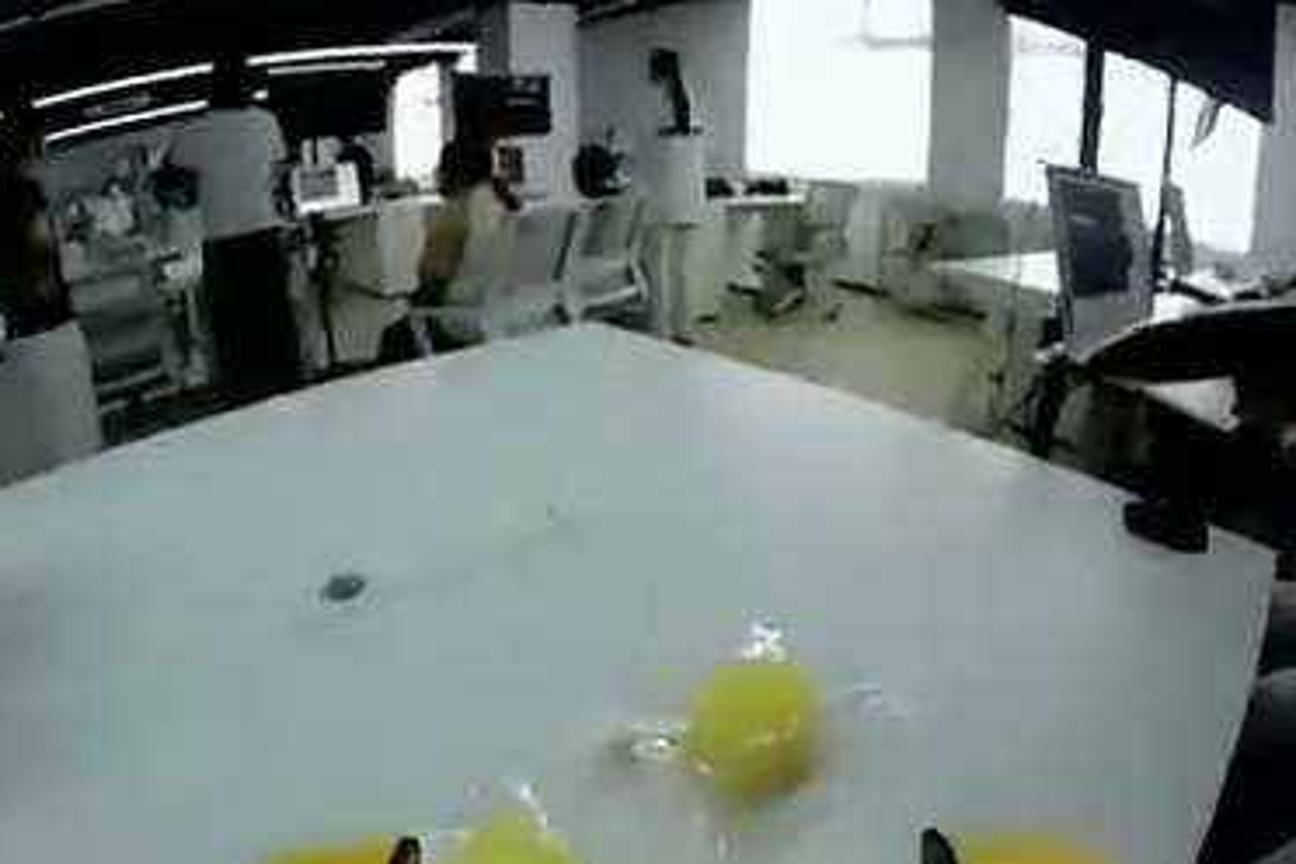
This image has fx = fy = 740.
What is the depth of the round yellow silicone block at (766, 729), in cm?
41.5
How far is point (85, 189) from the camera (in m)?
3.99
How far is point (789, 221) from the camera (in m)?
4.78
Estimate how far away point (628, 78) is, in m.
6.00
